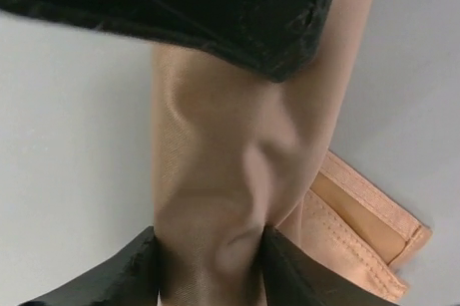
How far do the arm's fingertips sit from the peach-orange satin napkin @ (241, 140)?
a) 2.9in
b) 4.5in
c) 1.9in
c

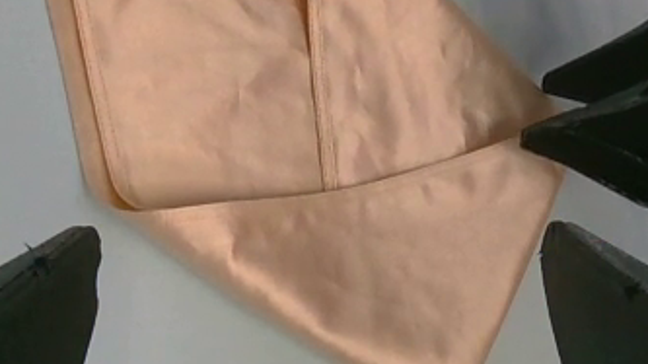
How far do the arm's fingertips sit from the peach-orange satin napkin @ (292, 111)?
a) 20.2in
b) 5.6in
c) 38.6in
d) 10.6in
d

